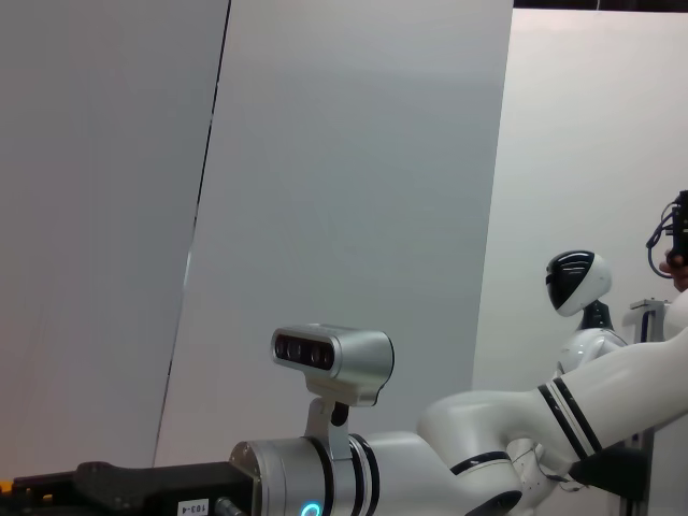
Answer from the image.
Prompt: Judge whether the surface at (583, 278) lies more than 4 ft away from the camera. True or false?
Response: true

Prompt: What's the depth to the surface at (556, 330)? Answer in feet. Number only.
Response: 9.1

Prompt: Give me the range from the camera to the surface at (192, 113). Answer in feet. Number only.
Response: 2.9

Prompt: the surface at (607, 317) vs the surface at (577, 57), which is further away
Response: surface at (577, 57)

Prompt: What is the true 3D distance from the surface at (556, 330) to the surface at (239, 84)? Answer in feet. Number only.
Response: 7.3

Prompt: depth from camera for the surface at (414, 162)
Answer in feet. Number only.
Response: 2.8

